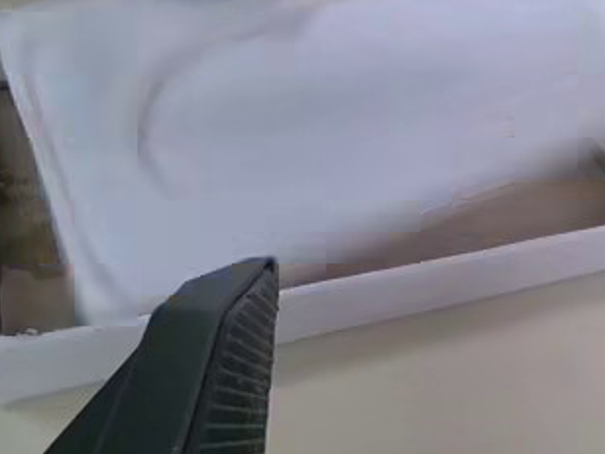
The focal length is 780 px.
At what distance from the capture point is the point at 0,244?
17.8 centimetres

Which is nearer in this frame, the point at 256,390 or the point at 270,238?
the point at 256,390

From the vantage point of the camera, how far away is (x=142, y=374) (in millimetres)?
71

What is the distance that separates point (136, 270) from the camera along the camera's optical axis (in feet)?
0.54

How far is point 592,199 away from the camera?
21.8cm

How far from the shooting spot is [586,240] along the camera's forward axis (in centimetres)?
18.6

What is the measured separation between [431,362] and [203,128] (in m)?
0.07

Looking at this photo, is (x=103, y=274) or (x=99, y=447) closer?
(x=99, y=447)

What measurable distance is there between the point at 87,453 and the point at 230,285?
2.7 centimetres

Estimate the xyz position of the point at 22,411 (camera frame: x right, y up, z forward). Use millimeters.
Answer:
(-54, -36, 157)

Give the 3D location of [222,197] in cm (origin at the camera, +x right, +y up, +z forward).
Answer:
(-1.7, 0.7, 17.6)

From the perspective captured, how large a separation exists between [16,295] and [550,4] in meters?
0.14

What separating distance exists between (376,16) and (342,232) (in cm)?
5.4

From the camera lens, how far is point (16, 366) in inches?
5.95

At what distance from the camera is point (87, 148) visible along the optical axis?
177 millimetres

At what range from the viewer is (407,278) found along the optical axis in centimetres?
17.2

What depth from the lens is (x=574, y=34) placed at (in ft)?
0.62

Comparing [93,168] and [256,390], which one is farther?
[93,168]

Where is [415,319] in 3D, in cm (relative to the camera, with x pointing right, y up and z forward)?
(2.7, -2.2, 18.0)

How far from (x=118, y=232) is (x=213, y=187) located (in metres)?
0.02

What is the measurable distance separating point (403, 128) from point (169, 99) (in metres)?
0.06
